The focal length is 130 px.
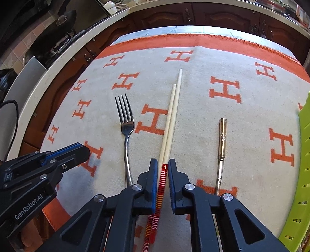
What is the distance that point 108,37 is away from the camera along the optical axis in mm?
455

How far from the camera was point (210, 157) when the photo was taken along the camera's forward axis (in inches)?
4.64

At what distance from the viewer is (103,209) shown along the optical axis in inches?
2.24

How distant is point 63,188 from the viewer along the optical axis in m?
0.153

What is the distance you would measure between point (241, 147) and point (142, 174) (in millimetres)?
108

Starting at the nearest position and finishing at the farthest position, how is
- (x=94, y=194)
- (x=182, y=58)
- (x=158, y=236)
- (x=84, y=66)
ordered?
(x=158, y=236) → (x=94, y=194) → (x=182, y=58) → (x=84, y=66)

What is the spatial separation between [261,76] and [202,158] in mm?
181

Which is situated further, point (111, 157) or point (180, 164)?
point (111, 157)

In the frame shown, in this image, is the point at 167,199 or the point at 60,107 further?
the point at 60,107

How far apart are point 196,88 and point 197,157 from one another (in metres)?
0.098

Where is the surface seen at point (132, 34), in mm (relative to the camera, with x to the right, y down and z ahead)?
(-90, -352, 381)

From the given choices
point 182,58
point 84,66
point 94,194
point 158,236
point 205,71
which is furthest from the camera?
point 84,66

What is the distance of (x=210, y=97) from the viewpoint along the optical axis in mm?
151

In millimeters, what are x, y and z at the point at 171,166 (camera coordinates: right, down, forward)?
(14, 35, 102)

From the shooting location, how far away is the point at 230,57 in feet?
0.587

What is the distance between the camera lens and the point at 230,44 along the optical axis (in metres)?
0.200

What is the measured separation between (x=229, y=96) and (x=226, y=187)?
0.115 metres

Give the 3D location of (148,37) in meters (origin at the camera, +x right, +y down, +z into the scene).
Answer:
(-0.023, -0.261, 0.302)

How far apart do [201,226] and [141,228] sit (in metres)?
0.094

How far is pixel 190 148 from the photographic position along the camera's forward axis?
0.129 metres

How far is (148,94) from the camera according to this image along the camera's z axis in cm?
18.4

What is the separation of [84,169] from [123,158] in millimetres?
72

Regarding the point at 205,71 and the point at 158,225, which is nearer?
the point at 158,225
